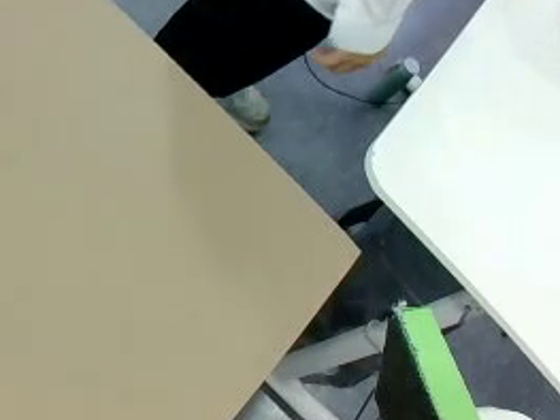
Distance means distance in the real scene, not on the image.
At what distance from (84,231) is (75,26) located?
238 mm

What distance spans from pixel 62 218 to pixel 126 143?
11.1 centimetres

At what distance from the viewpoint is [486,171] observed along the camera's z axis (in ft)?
3.385

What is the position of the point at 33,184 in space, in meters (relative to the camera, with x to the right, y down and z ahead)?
(-0.244, -0.023, 0.734)

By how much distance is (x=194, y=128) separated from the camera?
2.750ft

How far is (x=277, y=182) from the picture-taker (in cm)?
86.6

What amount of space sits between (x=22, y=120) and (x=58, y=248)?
140 mm

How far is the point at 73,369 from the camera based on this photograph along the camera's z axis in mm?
696

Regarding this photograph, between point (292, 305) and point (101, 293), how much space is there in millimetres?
210

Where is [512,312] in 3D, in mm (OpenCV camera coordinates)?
(304, 135, 971)

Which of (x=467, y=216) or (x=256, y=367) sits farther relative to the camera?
(x=467, y=216)

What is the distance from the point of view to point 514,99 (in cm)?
111.4

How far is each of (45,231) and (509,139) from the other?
26.49 inches

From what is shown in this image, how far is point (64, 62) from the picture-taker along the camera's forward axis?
0.794 m

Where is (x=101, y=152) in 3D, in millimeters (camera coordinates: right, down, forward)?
(-185, -59, 780)

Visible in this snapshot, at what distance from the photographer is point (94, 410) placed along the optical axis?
2.273 feet

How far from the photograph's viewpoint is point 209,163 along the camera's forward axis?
0.834m

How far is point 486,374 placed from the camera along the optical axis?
206.1 centimetres

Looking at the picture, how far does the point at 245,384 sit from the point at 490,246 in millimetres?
400
